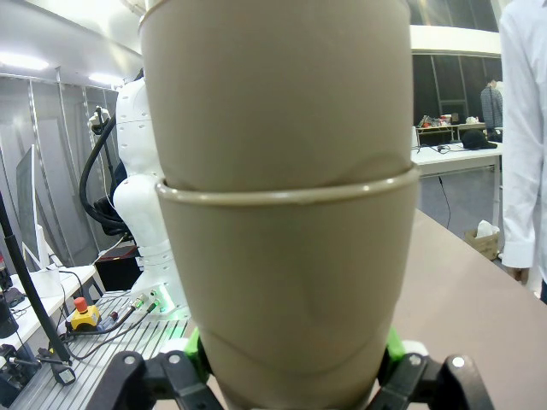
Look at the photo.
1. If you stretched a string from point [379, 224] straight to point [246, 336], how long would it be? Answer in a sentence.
A string stretched from point [379, 224] to point [246, 336] would measure 43 mm.
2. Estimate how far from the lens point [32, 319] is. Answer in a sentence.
Point [32, 319] lies at roughly 644 mm from the camera.
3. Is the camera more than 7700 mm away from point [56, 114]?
No.
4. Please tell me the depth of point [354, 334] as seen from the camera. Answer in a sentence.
Judging by eye, point [354, 334] is 75 mm from the camera.
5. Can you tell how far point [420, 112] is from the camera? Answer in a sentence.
The distance from the camera to point [420, 112] is 5351 mm.
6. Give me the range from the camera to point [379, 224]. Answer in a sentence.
The estimated depth of point [379, 224] from the camera is 64 mm.
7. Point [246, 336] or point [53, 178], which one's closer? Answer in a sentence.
Checking point [53, 178] against point [246, 336], the one with less depth is point [246, 336].
